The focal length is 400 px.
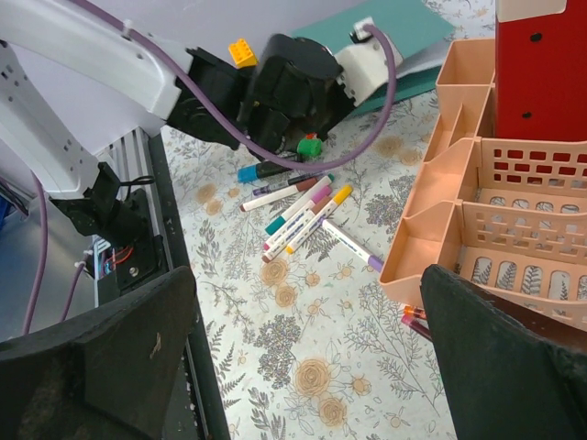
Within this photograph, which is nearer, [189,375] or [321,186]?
[189,375]

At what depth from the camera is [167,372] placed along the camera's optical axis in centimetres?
12.0

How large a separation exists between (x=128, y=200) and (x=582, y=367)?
0.740m

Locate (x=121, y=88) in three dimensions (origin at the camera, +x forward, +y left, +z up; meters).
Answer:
(0.388, 0.165, 0.127)

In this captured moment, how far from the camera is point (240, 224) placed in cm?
59.2

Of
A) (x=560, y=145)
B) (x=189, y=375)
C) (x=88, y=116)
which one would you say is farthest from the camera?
(x=88, y=116)

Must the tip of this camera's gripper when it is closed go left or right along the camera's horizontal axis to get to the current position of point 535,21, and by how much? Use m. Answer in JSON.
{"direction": "right", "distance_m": 0.171}

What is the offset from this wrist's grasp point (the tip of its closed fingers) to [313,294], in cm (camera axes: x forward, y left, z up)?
(33.0, -1.9, -7.0)

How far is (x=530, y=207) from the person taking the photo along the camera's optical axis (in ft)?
1.391

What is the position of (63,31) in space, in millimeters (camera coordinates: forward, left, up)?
(351, 199, 164)

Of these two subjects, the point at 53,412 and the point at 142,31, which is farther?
the point at 142,31

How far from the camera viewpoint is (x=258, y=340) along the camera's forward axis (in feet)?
1.557

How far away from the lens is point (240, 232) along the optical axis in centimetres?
58.2

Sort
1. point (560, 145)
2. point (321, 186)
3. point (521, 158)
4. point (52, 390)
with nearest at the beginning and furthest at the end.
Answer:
1. point (52, 390)
2. point (560, 145)
3. point (521, 158)
4. point (321, 186)

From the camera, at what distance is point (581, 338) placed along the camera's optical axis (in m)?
0.074

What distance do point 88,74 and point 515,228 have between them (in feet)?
1.405

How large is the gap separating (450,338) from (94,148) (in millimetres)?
918

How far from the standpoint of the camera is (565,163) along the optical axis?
376mm

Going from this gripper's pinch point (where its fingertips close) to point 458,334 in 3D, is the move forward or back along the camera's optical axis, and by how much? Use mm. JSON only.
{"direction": "back", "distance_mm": 39}

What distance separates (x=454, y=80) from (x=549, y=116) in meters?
0.182

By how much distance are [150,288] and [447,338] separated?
9.0 centimetres

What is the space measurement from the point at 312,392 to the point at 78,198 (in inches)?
15.50

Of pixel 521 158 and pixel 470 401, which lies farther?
pixel 521 158

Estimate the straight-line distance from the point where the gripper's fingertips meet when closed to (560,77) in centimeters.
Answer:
29.9

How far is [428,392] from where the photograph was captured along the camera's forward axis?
0.371 meters

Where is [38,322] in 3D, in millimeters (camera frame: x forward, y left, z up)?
(653, 414, -166)

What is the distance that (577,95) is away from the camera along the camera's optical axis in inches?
12.60
